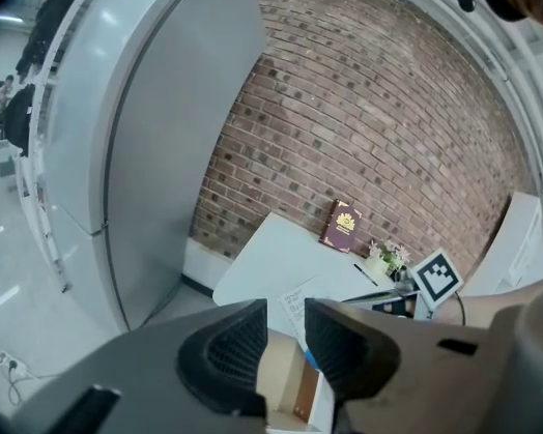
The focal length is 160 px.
The depth of the spot at pixel x=202, y=287 is 0.98 meters.
Between the spot at pixel x=236, y=174 and the spot at pixel x=281, y=117, the one closer to the camera is the spot at pixel x=281, y=117.
In camera coordinates, the spot at pixel x=233, y=150 has a depth of 0.75 meters.
The spot at pixel x=173, y=257 appears at a camera distance of 0.78 meters.
Along the camera's viewing axis, the spot at pixel x=310, y=189 is 0.75 meters out.
From where the picture was taken, the spot at pixel x=395, y=244 is about 0.62 meters away.
